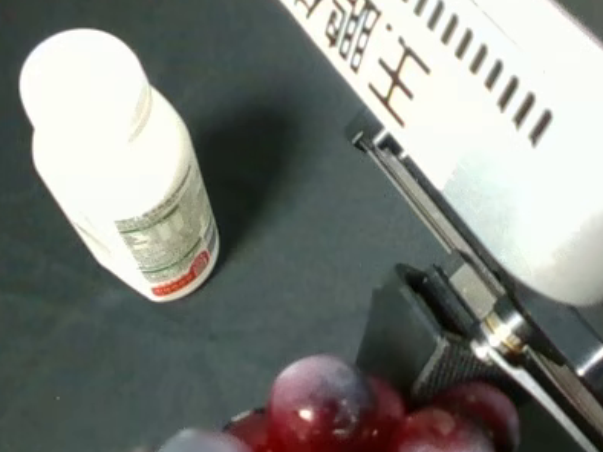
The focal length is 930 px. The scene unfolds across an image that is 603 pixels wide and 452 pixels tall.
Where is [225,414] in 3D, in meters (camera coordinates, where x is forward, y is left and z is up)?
(0.415, 0.034, -0.084)

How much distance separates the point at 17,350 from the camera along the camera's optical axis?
0.43 metres

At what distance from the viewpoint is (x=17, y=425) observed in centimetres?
41.7

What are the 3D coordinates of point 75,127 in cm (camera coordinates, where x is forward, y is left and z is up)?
(30.9, 7.3, 3.2)

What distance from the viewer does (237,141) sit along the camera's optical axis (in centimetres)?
46.6

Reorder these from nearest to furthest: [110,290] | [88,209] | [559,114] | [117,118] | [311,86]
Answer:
[559,114]
[117,118]
[88,209]
[110,290]
[311,86]

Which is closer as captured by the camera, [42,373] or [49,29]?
[42,373]

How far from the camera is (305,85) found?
0.48 metres

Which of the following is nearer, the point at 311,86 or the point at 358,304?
the point at 358,304

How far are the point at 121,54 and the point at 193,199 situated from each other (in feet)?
0.24

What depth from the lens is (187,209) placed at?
36.2 cm

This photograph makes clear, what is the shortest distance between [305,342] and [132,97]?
0.16 meters

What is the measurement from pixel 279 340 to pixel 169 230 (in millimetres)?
91

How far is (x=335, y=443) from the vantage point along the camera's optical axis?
0.18m

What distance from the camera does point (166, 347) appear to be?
427 millimetres

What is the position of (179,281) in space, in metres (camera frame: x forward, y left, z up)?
(0.411, 0.054, -0.024)

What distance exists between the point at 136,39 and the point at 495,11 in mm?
386

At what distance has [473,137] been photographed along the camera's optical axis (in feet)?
0.44

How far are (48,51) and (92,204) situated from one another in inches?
2.21

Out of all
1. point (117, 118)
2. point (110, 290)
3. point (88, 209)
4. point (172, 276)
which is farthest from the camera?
point (110, 290)

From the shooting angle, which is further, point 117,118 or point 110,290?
point 110,290

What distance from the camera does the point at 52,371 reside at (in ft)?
1.40

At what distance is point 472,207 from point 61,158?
0.702 ft
